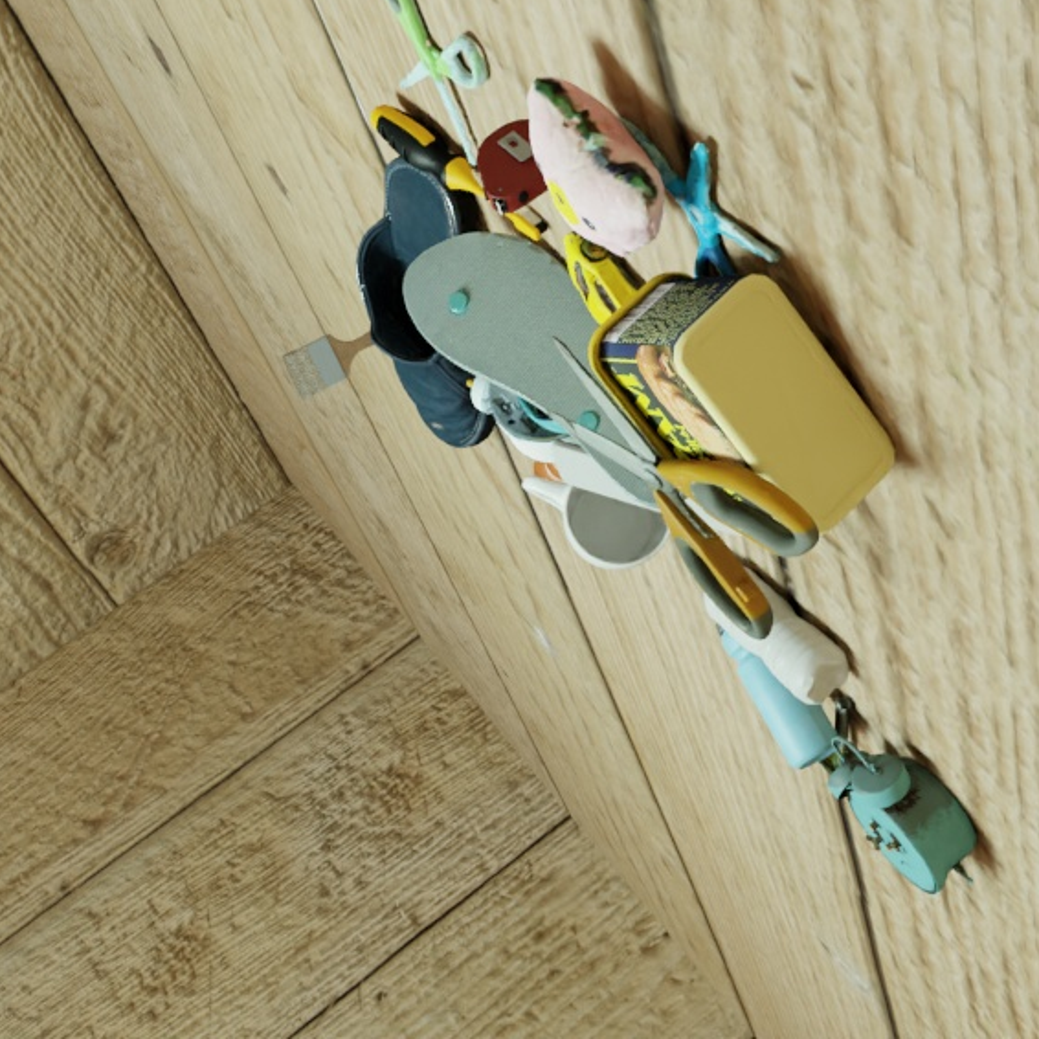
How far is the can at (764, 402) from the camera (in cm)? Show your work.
Opposite edges: (650, 290), (858, 504)
True size parallel to the image plane ~ 15.4 cm
Size in pixels = sqrt((858 - 650)**2 + (504 - 290)**2) = 298 px
Focal length ~ 1680 px
Depth = focal length * true size / size in pixels = 1680 * 15.4 / 298 = 86.8 cm
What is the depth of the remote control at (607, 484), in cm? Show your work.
Opposite edges: (563, 443), (710, 516)
True size parallel to the image plane ~ 11.2 cm
Size in pixels = sqrt((710 - 563)**2 + (516 - 443)**2) = 164 px
Depth = focal length * true size / size in pixels = 1680 * 11.2 / 164 = 114.7 cm
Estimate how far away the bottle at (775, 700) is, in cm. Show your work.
Opposite edges: (725, 629), (806, 768)
True size parallel to the image plane ~ 11.5 cm
Size in pixels = sqrt((806 - 725)**2 + (768 - 629)**2) = 161 px
Depth = focal length * true size / size in pixels = 1680 * 11.5 / 161 = 120.0 cm
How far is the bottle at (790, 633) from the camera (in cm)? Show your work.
Opposite edges: (707, 598), (820, 704)
True size parallel to the image plane ~ 10.7 cm
Size in pixels = sqrt((820 - 707)**2 + (704 - 598)**2) = 155 px
Depth = focal length * true size / size in pixels = 1680 * 10.7 / 155 = 116.0 cm
